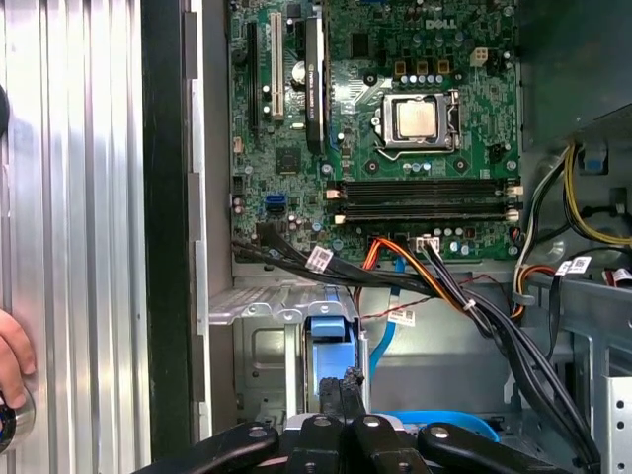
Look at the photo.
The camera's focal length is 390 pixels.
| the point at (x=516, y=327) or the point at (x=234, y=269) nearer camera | point at (x=516, y=327) |
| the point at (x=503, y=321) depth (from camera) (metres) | 0.267 |
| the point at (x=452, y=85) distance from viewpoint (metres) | 0.329 |
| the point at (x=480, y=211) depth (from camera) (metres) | 0.323 |
